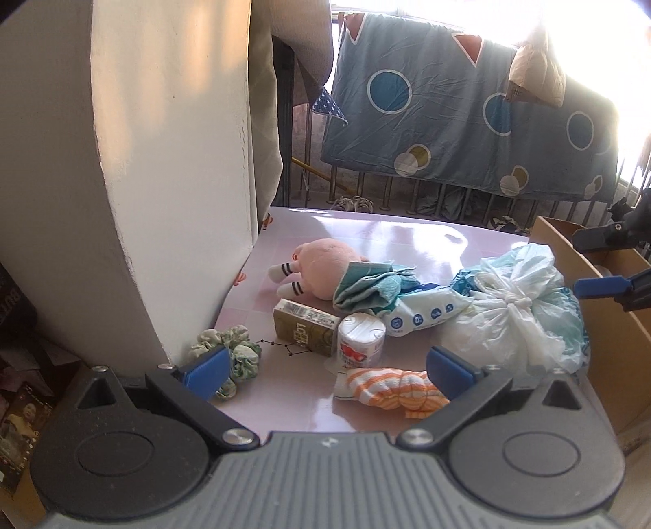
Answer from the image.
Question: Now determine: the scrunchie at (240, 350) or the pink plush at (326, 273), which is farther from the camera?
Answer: the pink plush

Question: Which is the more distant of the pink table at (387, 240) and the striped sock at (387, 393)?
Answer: the pink table

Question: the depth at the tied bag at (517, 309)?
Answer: roughly 29.3 cm

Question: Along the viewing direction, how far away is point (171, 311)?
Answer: roughly 28.1 cm

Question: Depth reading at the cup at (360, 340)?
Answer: roughly 29.5 cm

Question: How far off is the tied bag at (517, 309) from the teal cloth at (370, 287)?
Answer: roughly 17.2 cm

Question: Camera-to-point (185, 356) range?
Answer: roughly 31.4 cm

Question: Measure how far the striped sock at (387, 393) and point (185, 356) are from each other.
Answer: roughly 22.6 cm

